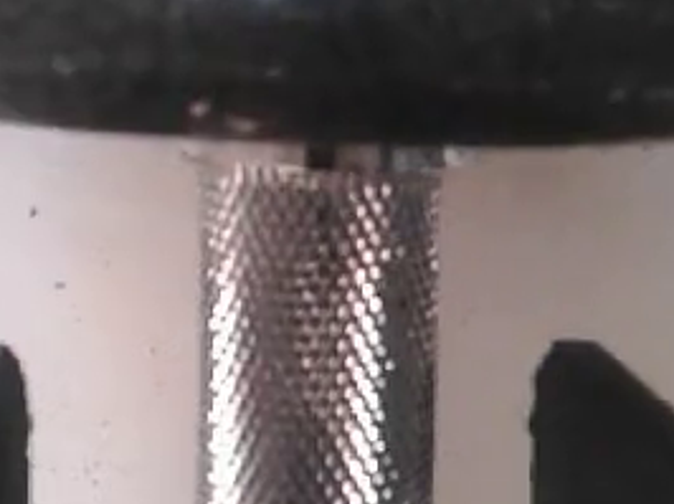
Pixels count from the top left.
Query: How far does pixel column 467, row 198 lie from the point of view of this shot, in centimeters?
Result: roughly 17.6 centimeters
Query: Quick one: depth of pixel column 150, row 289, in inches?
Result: roughly 6.8 inches
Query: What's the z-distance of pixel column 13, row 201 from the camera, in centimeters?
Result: roughly 17.1 centimeters
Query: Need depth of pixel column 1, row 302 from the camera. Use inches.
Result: roughly 6.8 inches
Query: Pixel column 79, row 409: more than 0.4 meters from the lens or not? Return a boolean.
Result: false
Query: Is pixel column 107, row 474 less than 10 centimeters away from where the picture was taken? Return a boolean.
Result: false
